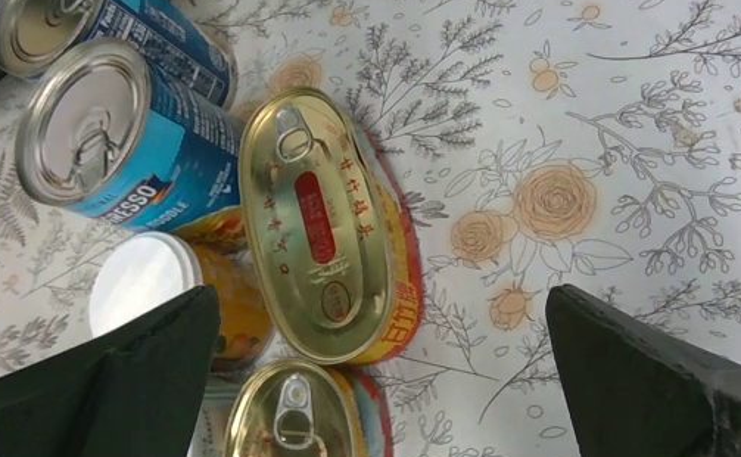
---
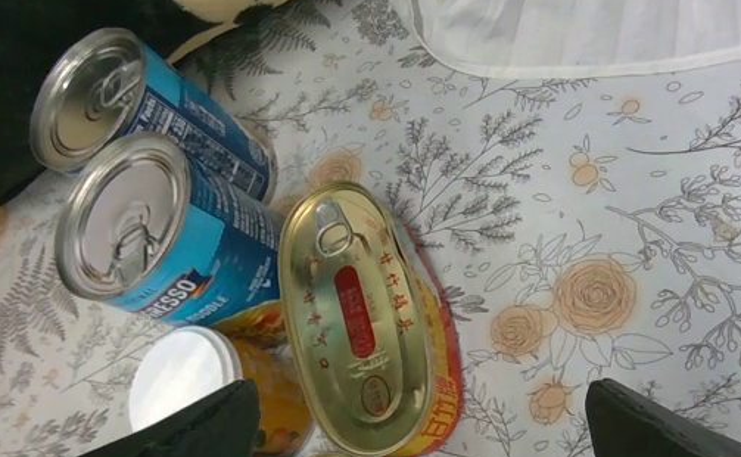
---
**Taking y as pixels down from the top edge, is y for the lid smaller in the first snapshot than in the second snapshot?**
yes

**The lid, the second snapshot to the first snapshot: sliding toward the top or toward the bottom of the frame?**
toward the top

